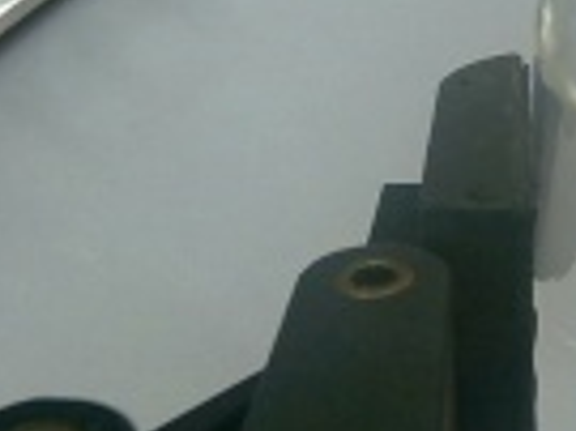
the spot at pixel (377, 416) z distance from camera: 61 millimeters.
the spot at pixel (70, 121) z distance from camera: 264 millimeters.
the spot at pixel (471, 262) z distance from camera: 77 millimeters.
the spot at pixel (61, 168) z distance from camera: 258 millimeters.
the spot at pixel (78, 130) z distance from camera: 262 millimeters.
